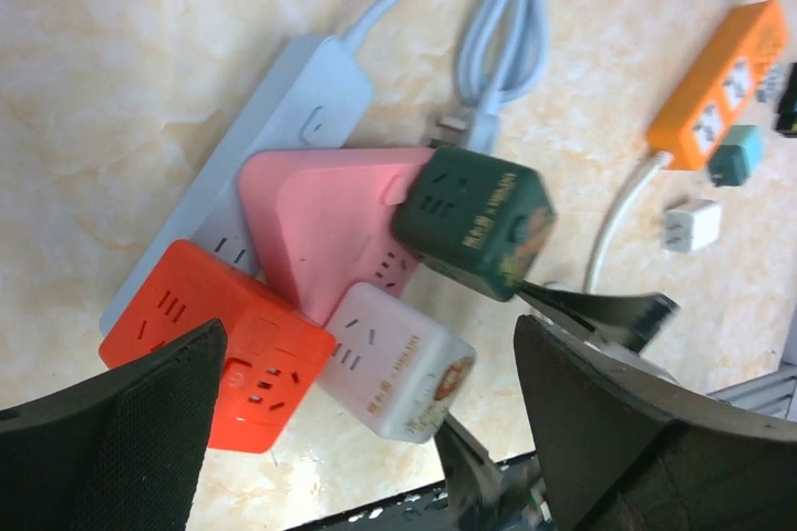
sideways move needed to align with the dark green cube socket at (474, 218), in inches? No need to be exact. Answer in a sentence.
With respect to the gripper tips, the lateral displacement of the dark green cube socket at (474, 218) is 2 in to the right.
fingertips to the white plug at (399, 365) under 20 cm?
yes
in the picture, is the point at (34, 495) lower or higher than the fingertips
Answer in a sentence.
In the picture, the point at (34, 495) appears lower than the fingertips.
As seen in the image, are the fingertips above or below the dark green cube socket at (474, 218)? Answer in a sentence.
In the image, the fingertips are below the dark green cube socket at (474, 218).
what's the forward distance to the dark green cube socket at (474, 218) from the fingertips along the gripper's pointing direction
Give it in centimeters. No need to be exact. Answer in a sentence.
The fingertips would draw level with the dark green cube socket at (474, 218) after a forward move of 8 cm.
